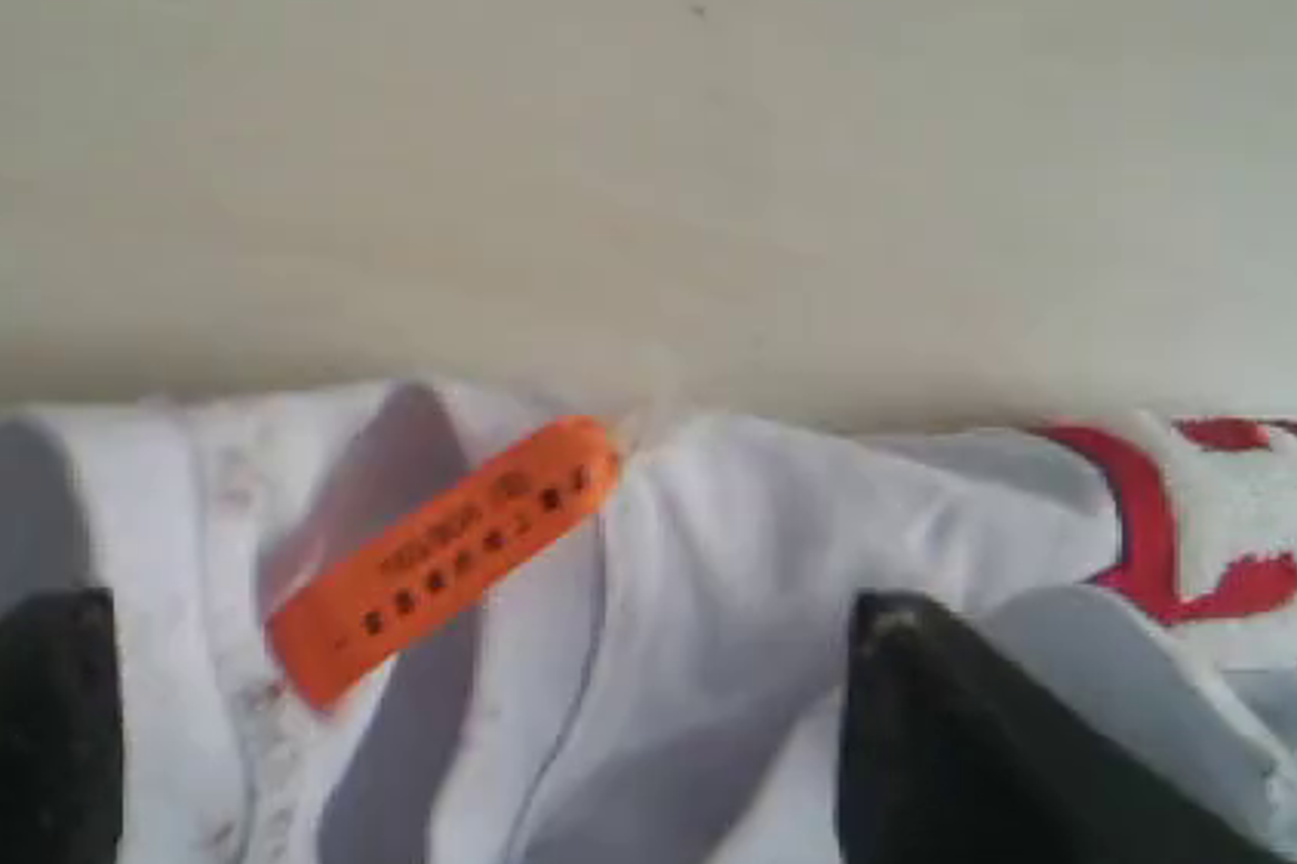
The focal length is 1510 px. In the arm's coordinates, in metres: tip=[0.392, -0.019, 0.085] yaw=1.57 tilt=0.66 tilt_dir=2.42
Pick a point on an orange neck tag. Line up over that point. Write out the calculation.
Orange neck tag: pixel (437, 554)
Going straight down, the gripper lands at: (147, 604)
Offset right in the image ~ 0.029 m
Offset up in the image ~ 0.008 m
Image right, in the arm's axes = (cos(yaw), sin(yaw)) = (cos(1.57), sin(1.57)) = (0.001, 1.000)
Image up, in the arm's axes = (-sin(yaw), cos(yaw)) = (-1.000, 0.001)
Move = offset right * image right + offset up * image up = 0.029 * (0.001, 1.000) + 0.008 * (-1.000, 0.001) = (-0.008, 0.029) m
Goal = tip + move = (0.392, -0.019) + (-0.008, 0.029) = (0.384, 0.010) m
Length of the move = sqrt((-0.008)**2 + 0.029**2) = 0.030 m
Lined up already (within 0.02 m)? 0.030 >= 0.02, so no
